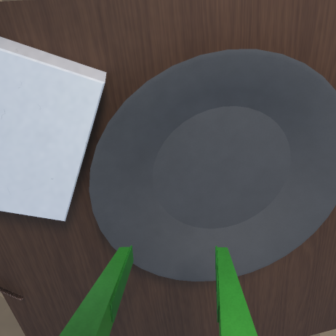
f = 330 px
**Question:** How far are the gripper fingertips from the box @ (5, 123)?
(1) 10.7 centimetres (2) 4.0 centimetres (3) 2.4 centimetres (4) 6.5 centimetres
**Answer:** (1)

